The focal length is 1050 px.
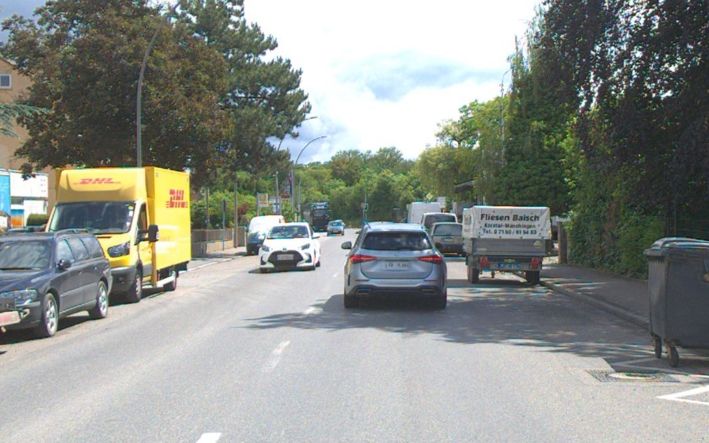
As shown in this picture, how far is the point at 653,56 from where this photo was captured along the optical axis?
20435 mm

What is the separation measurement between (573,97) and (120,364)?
12.4 metres

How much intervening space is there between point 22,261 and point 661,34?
10978mm

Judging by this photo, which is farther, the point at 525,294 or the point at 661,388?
the point at 525,294

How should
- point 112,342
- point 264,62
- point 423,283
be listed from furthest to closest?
point 264,62
point 423,283
point 112,342

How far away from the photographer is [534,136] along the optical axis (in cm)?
4256

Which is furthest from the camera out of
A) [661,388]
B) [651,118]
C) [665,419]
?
[651,118]

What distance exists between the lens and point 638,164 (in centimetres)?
2153

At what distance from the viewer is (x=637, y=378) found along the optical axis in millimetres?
10260

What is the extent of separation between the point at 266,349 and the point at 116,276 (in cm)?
693

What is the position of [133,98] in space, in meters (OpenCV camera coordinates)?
(-8.31, -4.41, 40.05)

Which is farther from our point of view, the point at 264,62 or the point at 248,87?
the point at 264,62

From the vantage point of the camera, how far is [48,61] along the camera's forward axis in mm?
39088

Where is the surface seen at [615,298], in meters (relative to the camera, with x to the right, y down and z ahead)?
(4.78, 1.34, 19.03)

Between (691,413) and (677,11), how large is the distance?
10906mm

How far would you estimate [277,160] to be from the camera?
170 feet

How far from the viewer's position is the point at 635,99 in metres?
19.4

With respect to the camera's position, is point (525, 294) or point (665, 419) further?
point (525, 294)

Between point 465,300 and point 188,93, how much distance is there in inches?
1069

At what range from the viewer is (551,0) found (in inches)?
734

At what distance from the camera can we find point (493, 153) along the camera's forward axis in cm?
4354

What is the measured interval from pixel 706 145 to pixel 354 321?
22.5 feet

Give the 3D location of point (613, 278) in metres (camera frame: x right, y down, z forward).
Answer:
(6.10, 1.28, 24.44)
